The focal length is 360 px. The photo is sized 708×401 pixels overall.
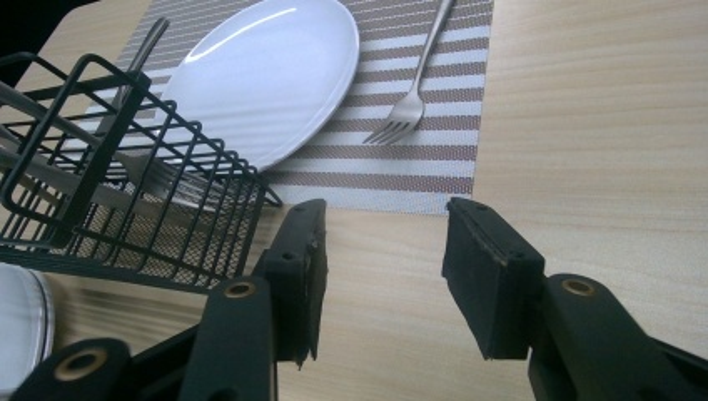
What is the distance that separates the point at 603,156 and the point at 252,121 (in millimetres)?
248

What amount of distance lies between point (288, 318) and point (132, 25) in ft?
1.826

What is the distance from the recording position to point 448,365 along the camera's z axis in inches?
7.09

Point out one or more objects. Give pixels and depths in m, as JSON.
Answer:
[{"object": "striped mat", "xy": [393, 164], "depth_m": 0.241}, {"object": "fork", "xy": [413, 92], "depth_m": 0.258}, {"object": "basket", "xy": [126, 218], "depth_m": 0.152}]

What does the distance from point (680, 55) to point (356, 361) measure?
0.249 meters

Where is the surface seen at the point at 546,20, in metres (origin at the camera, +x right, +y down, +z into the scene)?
(0.132, -0.123, 0.246)

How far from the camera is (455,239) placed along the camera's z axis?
95 mm

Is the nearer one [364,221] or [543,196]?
[543,196]

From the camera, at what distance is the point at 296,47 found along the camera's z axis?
32.3cm

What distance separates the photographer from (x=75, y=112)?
0.434 metres

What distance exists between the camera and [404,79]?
0.880ft

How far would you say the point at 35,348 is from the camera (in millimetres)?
259

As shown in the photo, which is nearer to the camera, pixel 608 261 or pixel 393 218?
pixel 608 261

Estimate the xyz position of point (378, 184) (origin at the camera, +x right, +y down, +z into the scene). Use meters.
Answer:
(0.016, -0.011, 0.238)

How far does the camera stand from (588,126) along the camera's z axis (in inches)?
8.08

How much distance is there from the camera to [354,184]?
24.5 centimetres

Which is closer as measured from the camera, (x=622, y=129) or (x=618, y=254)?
(x=618, y=254)

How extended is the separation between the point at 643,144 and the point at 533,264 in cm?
17.5
